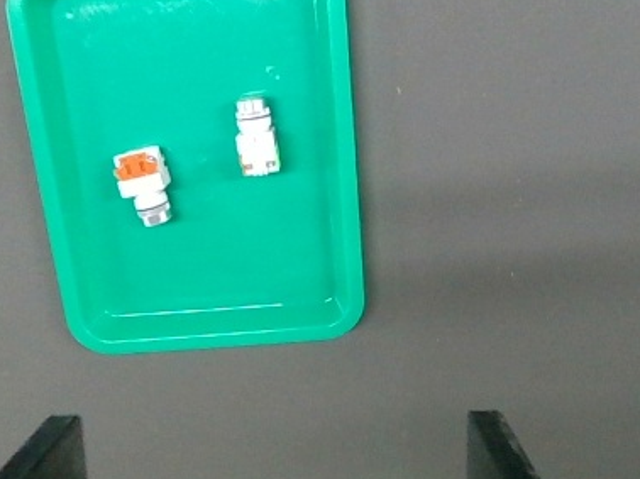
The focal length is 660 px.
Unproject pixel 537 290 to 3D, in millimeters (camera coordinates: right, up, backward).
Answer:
(199, -46, -601)

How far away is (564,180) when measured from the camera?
1.868ft

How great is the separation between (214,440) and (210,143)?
29.4 cm

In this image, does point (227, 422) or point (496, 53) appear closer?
point (496, 53)

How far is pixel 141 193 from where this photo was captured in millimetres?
544

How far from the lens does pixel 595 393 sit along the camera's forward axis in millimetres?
635

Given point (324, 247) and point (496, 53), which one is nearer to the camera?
point (496, 53)

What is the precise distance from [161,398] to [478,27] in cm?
44.3

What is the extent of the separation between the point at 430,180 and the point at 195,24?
237 mm

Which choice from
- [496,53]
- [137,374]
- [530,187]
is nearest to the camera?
[496,53]

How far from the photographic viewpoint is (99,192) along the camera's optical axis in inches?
22.47

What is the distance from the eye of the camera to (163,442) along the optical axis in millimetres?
651

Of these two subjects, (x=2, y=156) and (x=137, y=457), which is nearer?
(x=2, y=156)

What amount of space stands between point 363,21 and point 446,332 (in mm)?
290

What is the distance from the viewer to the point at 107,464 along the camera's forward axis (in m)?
0.66

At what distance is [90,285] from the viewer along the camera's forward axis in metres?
0.58

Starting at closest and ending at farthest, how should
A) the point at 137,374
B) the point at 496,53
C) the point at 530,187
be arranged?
the point at 496,53, the point at 530,187, the point at 137,374

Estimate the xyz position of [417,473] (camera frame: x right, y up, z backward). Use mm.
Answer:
(97, -231, -662)

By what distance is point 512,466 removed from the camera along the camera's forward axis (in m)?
0.12

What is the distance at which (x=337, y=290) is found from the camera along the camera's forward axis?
0.59 m

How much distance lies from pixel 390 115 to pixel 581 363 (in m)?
0.30

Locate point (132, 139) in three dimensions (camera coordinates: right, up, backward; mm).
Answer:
(-160, 86, -557)

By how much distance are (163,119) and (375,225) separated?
20.5 cm
